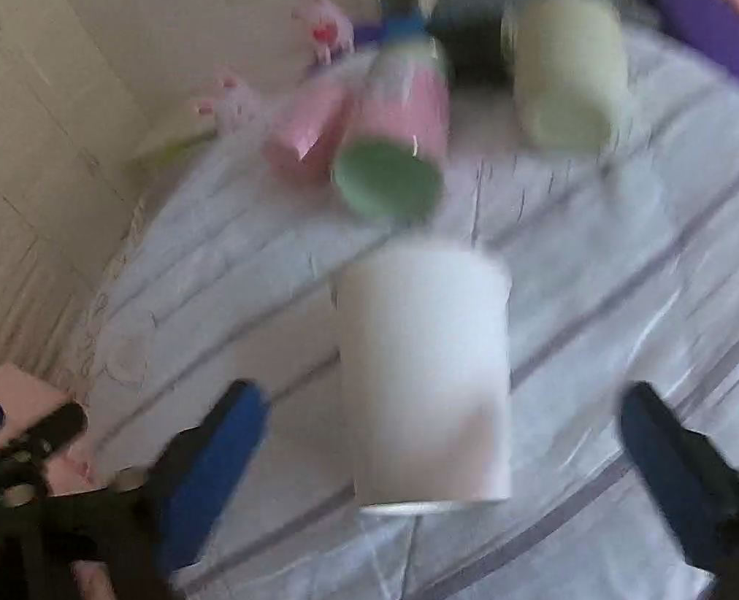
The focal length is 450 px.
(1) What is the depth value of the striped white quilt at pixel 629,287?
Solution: Close to 18.4 cm.
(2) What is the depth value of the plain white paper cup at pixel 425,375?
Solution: Close to 14.6 cm.
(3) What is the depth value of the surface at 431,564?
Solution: Close to 15.7 cm.
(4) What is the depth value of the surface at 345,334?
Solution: Close to 17.2 cm.
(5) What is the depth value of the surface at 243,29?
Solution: Close to 135.5 cm.
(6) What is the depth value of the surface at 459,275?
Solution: Close to 16.0 cm.
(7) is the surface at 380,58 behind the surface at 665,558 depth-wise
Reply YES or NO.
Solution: YES
